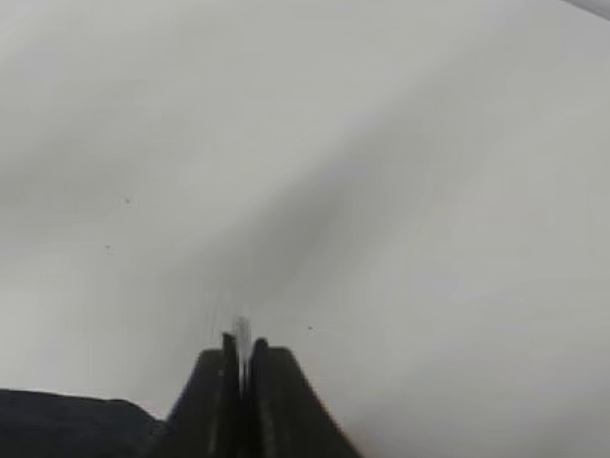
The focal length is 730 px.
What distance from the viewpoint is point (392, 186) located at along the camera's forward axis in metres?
0.35

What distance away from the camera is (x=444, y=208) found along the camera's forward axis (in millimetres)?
336

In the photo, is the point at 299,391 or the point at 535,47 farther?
the point at 535,47

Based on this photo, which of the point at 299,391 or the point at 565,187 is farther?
the point at 565,187

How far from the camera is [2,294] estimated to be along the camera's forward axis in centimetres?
38.9

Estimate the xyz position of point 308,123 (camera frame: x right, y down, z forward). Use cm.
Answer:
(0.2, -5.6, 39.0)

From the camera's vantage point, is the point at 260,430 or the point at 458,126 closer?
the point at 260,430

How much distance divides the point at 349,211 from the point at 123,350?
12.7 centimetres

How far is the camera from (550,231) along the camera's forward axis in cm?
31.4

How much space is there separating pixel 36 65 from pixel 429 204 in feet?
1.01

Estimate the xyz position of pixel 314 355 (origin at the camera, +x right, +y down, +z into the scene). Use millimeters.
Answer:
(4, 54, 314)

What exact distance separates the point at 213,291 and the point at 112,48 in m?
0.22

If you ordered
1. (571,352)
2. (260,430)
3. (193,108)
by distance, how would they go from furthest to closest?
(193,108)
(571,352)
(260,430)

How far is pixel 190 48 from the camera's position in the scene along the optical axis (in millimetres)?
456

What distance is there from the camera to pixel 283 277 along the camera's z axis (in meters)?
0.34

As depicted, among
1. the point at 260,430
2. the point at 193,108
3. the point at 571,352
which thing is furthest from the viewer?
the point at 193,108

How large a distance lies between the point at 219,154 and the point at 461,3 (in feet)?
0.50

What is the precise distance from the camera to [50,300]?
377 mm

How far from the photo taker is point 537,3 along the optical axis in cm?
38.5

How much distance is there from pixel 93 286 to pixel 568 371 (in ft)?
0.75

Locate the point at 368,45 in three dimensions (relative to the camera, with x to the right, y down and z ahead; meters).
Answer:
(0.035, -0.100, 0.409)

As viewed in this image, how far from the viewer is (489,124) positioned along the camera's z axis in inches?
13.91

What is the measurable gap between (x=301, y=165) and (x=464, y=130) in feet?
0.27
